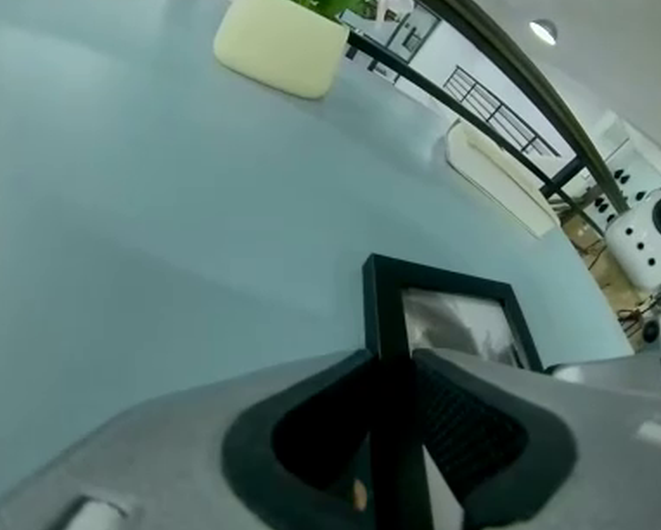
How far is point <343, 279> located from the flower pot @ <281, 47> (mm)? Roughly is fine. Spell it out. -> two hundred six millimetres
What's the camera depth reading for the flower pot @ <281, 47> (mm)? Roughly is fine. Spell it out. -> one hundred eighty-four millimetres
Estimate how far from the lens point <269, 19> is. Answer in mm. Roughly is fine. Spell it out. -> one hundred sixty-five millimetres
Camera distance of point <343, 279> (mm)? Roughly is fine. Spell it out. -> one hundred thirty-four millimetres
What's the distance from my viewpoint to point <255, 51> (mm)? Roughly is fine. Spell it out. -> one hundred eighty-four millimetres
